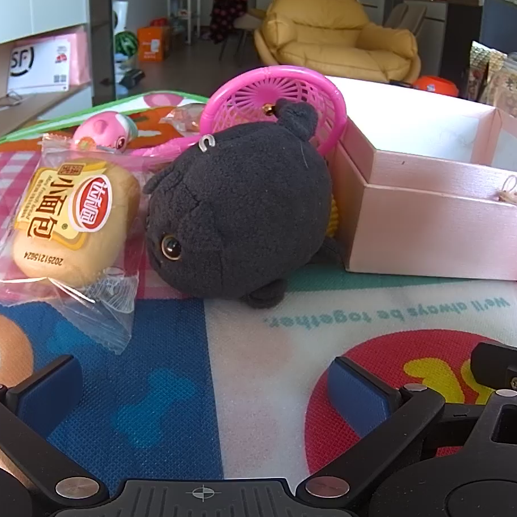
Suppose the small pink toy near (105, 129) slid a tiny bit left within the picture. Would its on-screen distance from the black plush toy near (240, 206) grow?
Answer: Yes
Which half, bottom or top, does the open pink box near (478, 234) occupy after the frame is given a three-quarter turn clockwise?
Answer: Top
When the black plush toy near (240, 206) is spotted before the small pink toy near (105, 129) during a straight side-to-side glance across the photo, toward which side, left or right, is the glance moving?
Answer: Left
Would the black plush toy near (240, 206) take up more of the picture if it were relocated to the small pink toy near (105, 129)'s position?
Answer: No
